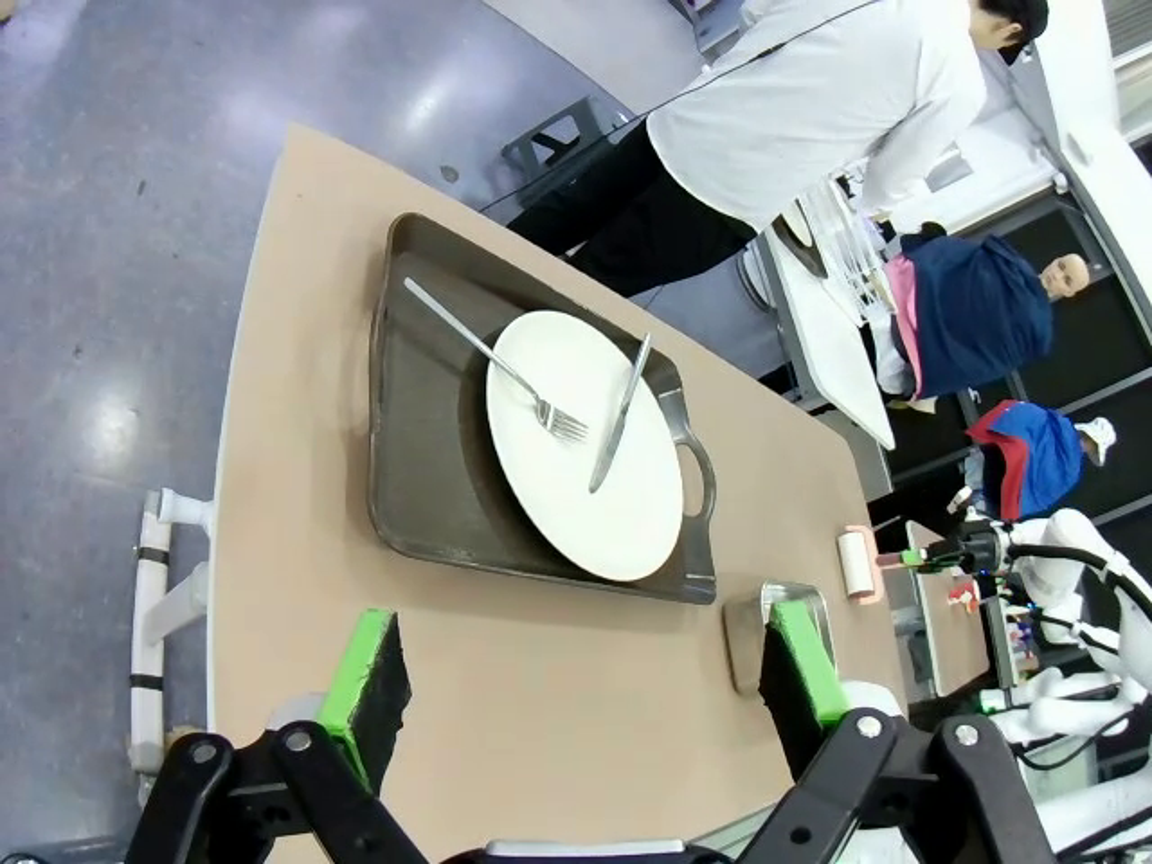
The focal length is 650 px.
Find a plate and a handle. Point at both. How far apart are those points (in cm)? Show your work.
Plate: at (618, 531), depth: about 56.6 cm
Handle: at (429, 301), depth: about 48.4 cm
Offset in the image plane: about 23.8 cm
Depth offset = 56.6 - 48.4 = 8.2 cm
Straight-line distance = sqrt(offset in the image plane^2 + depth offset^2) = sqrt(23.8^2 + 8.2^2) = 25.2 cm
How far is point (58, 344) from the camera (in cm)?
93.2
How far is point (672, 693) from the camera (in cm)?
56.8
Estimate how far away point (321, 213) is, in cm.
46.2
